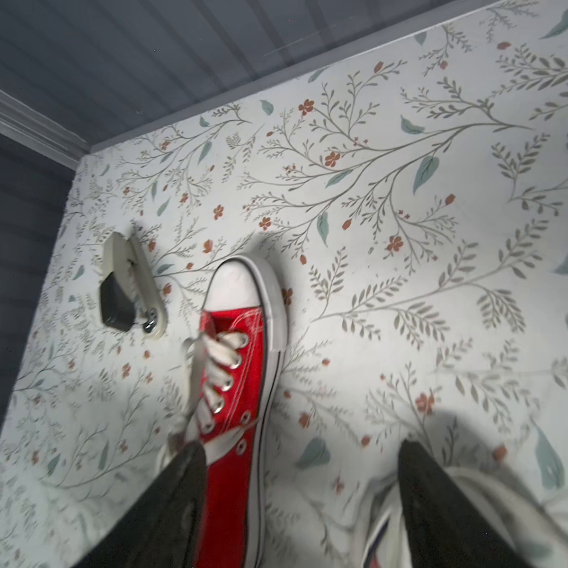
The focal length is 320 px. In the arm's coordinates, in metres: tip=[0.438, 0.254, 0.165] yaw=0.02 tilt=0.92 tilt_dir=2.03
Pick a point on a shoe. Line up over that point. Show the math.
Shoe: at (235, 351)
Going straight down, the gripper lands at: (413, 427)
Error right in the image ≈ -0.120 m
Error up in the image ≈ 0.048 m
Image right, in the arm's axes = (cos(yaw), sin(yaw)) = (cos(0.02), sin(0.02)) = (1.000, 0.020)
Image up, in the arm's axes = (-sin(yaw), cos(yaw)) = (-0.020, 1.000)
Move = error right × image right + error up × image up = -0.120 × (1.000, 0.020) + 0.048 × (-0.020, 1.000) = (-0.121, 0.046) m
Goal = tip + move = (0.438, 0.254) + (-0.121, 0.046) = (0.317, 0.300) m
Length of the move = √((-0.121)² + 0.046²) = 0.129 m
Lined up before the move (within 0.02 m)? 0.129 ≥ 0.02, so no
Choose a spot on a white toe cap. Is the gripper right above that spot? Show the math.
White toe cap: at (232, 292)
Going straight down, the gripper lands at: (413, 427)
Error right in the image ≈ -0.130 m
Error up in the image ≈ 0.096 m
Image right, in the arm's axes = (cos(yaw), sin(yaw)) = (cos(0.02), sin(0.02)) = (1.000, 0.020)
Image up, in the arm's axes = (-sin(yaw), cos(yaw)) = (-0.020, 1.000)
Move = error right × image right + error up × image up = -0.130 × (1.000, 0.020) + 0.096 × (-0.020, 1.000) = (-0.132, 0.093) m
Goal = tip + move = (0.438, 0.254) + (-0.132, 0.093) = (0.306, 0.347) m
Length of the move = √((-0.132)² + 0.093²) = 0.161 m
Lined up (within 0.02 m)? 0.161 ≥ 0.02, so no
